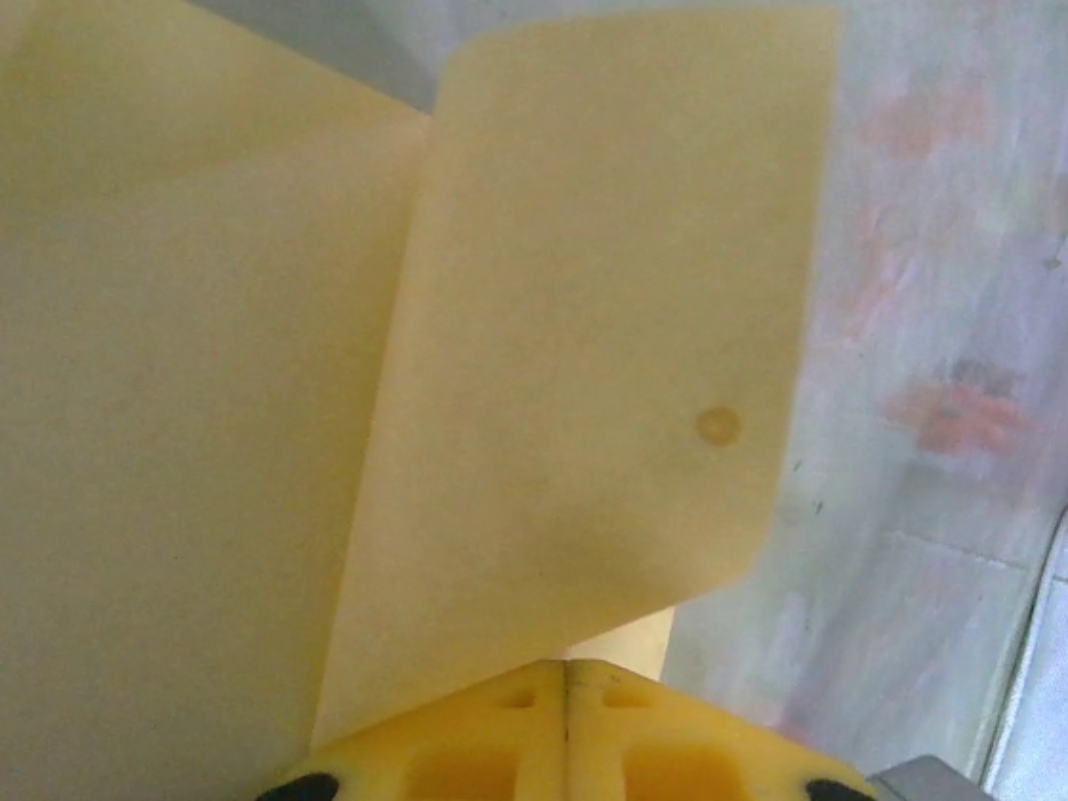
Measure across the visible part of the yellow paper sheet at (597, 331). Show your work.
Physical size ≈ 7.5 cm
Edges: (535, 656), (659, 14)
Size in pixels = √((659 - 535)² + (656 - 14)²) = 654 px
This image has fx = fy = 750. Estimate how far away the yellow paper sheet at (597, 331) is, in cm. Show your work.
Depth = focal length × physical size / size in pixels = 750 × 7.5 / 654 = 8.6 cm
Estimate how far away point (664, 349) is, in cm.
9.3
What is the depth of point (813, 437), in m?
0.139
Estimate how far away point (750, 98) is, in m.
0.095
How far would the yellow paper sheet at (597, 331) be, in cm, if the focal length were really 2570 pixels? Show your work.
Depth = focal length × physical size / size in pixels = 2570 × 7.5 / 654 = 29.5 cm
